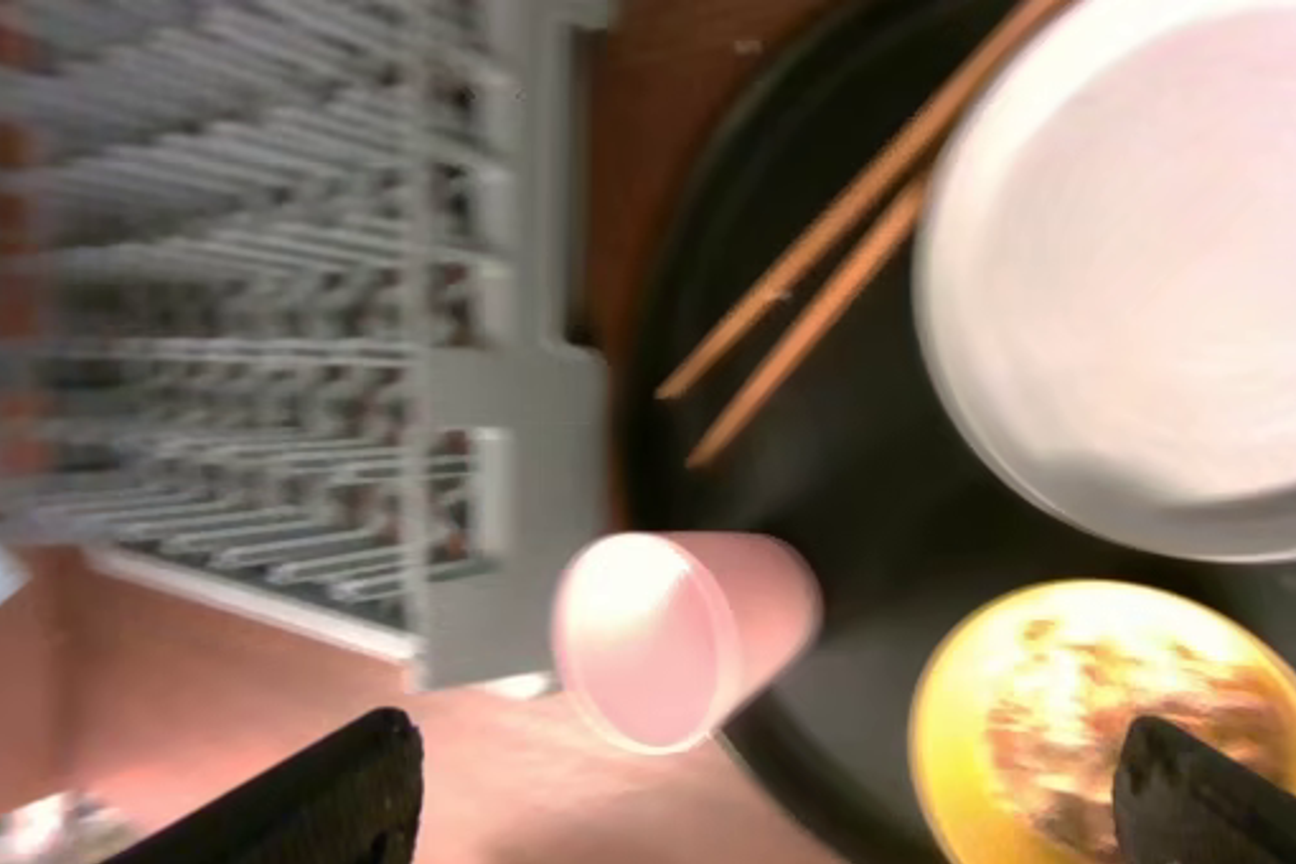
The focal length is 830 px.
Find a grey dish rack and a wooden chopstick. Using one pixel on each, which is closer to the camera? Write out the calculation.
Grey dish rack: at (321, 433), depth ≈ 49.6 cm
Wooden chopstick: at (890, 227), depth ≈ 32.1 cm
Compare the depths: 32.1 < 49.6
Answer: wooden chopstick
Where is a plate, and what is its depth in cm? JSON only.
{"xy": [1254, 237], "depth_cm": 26.1}
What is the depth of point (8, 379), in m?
0.578
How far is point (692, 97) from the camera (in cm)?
37.4
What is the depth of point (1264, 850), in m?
0.067
